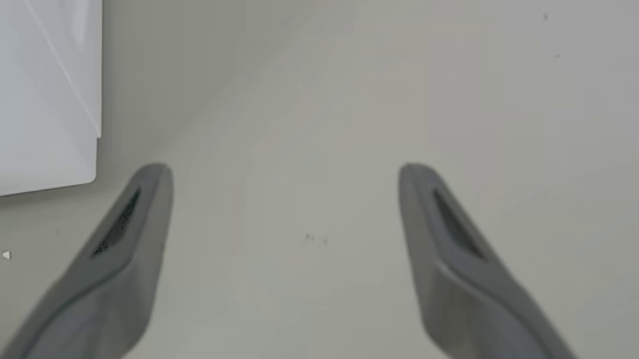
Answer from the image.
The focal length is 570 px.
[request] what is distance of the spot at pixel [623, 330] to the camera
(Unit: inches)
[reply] 17.1 inches
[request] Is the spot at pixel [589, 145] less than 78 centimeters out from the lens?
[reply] Yes
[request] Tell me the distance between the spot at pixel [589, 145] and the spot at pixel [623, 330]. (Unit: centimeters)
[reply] 15.7 centimeters
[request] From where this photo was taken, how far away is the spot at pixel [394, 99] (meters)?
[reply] 0.525 meters
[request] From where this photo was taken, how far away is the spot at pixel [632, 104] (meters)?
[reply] 0.526 meters
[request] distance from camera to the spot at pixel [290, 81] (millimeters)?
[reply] 532 millimeters
